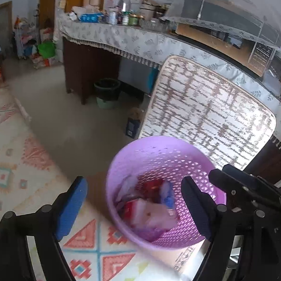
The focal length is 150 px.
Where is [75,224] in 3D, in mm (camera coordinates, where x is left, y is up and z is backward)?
(92, -121, -169)

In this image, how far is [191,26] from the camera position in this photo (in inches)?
21.31

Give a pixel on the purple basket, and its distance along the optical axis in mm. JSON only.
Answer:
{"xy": [160, 162], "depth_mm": 341}

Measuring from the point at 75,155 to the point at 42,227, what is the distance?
1123mm

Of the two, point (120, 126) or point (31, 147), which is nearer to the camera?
point (31, 147)

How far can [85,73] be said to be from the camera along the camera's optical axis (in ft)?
4.042

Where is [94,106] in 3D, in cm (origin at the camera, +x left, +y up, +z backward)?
(49.1, 36.6, -148.3)

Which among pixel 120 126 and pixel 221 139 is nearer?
pixel 221 139

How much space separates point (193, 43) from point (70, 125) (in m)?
1.203

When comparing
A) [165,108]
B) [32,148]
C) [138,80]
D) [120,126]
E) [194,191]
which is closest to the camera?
[194,191]

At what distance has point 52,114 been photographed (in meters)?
1.305

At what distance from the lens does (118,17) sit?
716mm

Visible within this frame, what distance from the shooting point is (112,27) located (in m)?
0.723

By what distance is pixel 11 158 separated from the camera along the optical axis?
20.3 cm

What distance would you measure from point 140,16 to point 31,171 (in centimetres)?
105.1

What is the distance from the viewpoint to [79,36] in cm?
90.4

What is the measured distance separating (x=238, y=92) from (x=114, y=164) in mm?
381

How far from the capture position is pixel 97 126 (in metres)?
1.313
